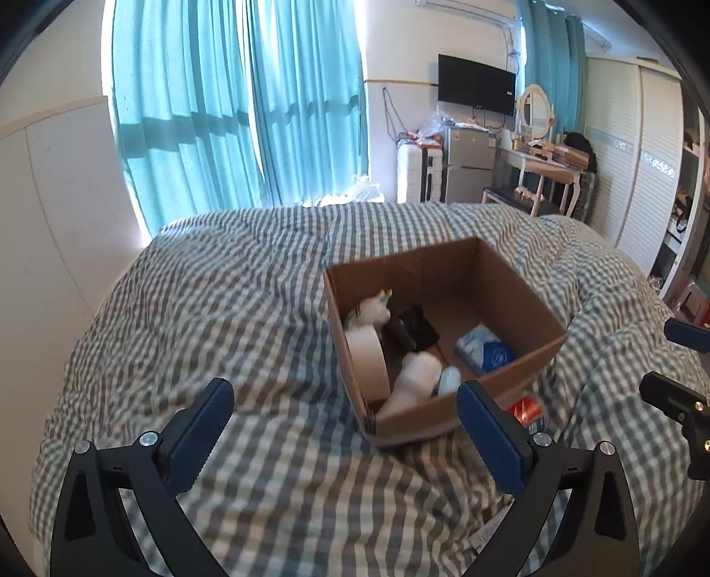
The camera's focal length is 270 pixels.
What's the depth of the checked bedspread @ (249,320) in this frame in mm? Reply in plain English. The checked bedspread @ (249,320) is at a depth of 309 millimeters.
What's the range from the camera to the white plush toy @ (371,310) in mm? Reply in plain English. Judging by eye, the white plush toy @ (371,310) is 312 millimeters from the camera.
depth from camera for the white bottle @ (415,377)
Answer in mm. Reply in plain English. Looking through the camera, the white bottle @ (415,377) is about 264 millimeters away.
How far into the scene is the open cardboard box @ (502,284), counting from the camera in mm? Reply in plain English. Along the camera's viewing axis, the open cardboard box @ (502,284) is 300 millimeters out.
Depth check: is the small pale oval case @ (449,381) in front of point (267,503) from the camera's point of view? No
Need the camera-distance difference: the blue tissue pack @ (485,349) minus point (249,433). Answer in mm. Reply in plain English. Taking point (249,433) as the reference, the blue tissue pack @ (485,349) is farther away by 98 millimeters.
